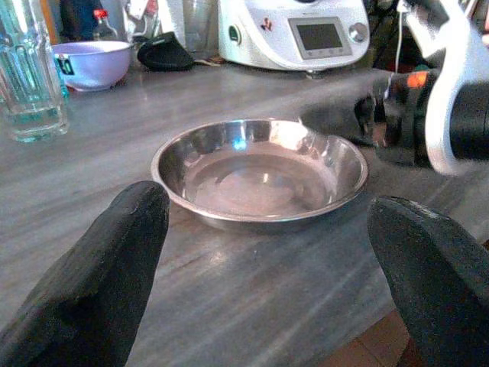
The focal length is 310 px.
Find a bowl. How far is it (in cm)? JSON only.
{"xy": [269, 175], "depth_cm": 25.2}
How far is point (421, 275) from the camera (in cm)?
7.4
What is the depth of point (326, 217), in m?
0.209
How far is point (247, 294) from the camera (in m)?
0.159
